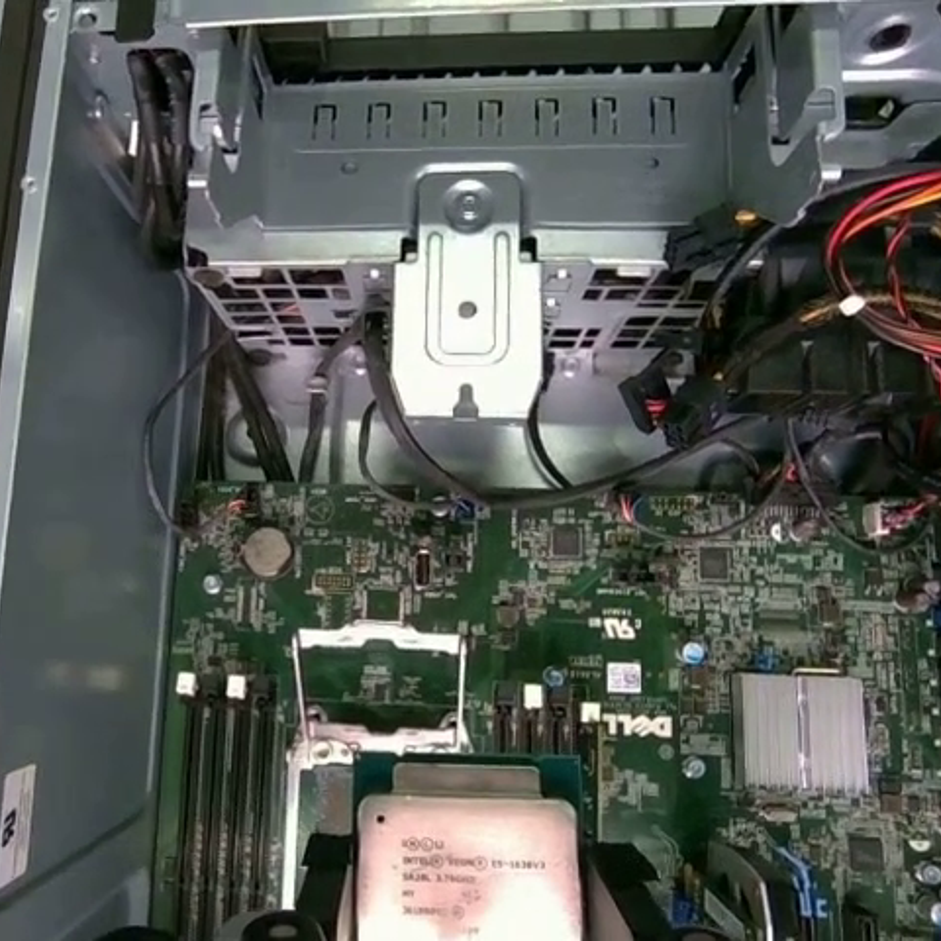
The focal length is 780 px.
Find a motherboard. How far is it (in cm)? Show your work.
Location: (740, 685)
Edges: (165, 712), (938, 712)
Size in the image = 938 - 165 = 773 px
Actual size ≈ 30.2 cm
Depth = focal length · actual size / size in the image = 780 · 30.2 / 773 = 30.5 cm
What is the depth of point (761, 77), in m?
0.224
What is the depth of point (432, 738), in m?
0.298
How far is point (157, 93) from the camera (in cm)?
23.6
